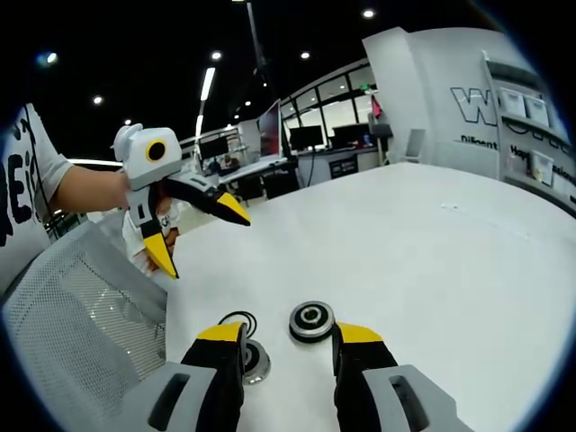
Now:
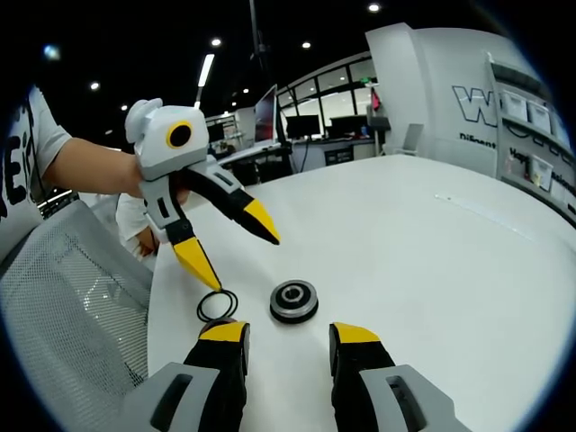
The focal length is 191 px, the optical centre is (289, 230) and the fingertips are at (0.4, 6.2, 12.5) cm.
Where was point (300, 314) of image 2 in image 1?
[318, 334]
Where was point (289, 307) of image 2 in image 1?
[308, 327]
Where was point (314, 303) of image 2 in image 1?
[331, 323]
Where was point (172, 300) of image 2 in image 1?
[188, 321]
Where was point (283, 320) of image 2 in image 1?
[303, 340]
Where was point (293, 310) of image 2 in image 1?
[312, 330]
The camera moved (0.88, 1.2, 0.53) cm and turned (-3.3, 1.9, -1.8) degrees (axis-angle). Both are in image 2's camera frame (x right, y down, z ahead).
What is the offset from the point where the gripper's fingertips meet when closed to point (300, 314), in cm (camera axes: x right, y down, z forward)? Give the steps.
Match in image 1: (318, 334)
Lens distortion: too large to triangulate
Depth ≈ 14.5 cm
Right of the camera ≈ 0.9 cm
Down from the camera ≈ 6.8 cm
From the fingertips = (right, down, depth) − fingertips = (0.9, 6.8, 14.5) − (0.4, 6.2, 12.5) = (0.5, 0.6, 2.0) cm
Would closing now pinch that exact spot? no
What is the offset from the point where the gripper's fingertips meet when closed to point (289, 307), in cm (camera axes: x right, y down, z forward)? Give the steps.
Match in image 1: (308, 327)
Lens distortion: small
Without the rotation = (308, 327) rotated by (3.3, -1.9, 1.8) degrees = (298, 314)
Parallax in x = 298 − 289 = 9 px, too small to triangulate
Depth ≈ 15.0 cm
Right of the camera ≈ 0.0 cm
Down from the camera ≈ 6.3 cm
From the fingertips = (right, down, depth) − fingertips = (0.0, 6.3, 15.0) − (0.4, 6.2, 12.5) = (-0.4, 0.1, 2.5) cm
Would closing now pinch that exact spot? no
